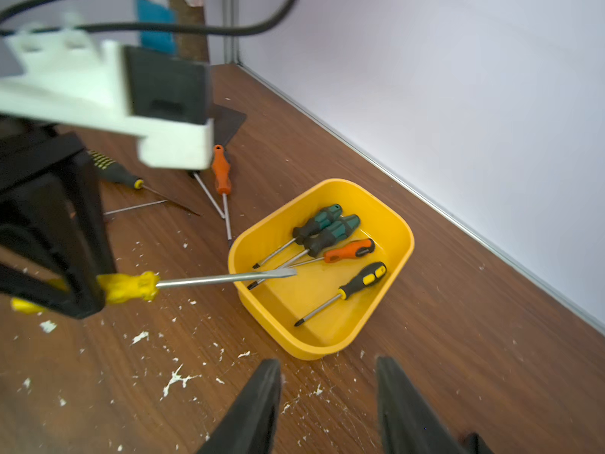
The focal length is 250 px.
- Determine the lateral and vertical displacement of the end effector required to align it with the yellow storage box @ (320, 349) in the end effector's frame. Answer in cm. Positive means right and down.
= (-0.4, 11.9)
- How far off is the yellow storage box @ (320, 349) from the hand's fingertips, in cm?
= 16.1
